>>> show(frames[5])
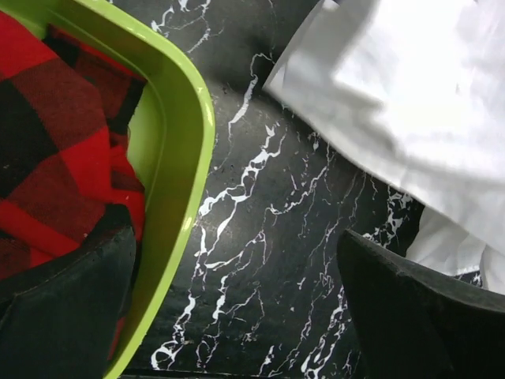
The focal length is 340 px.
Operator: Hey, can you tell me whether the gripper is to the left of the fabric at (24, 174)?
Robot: no
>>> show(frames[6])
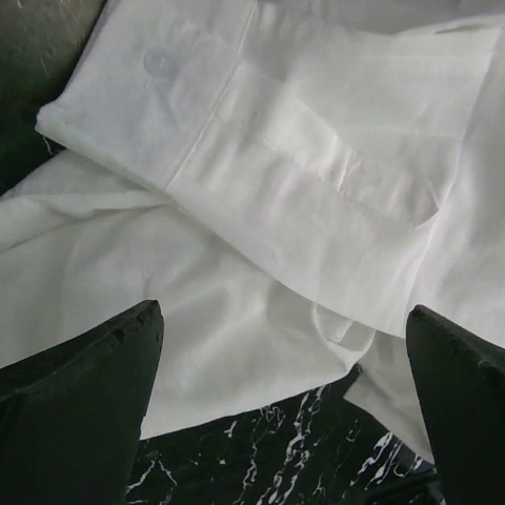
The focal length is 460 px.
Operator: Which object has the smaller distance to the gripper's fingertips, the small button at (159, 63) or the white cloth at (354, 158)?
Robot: the white cloth
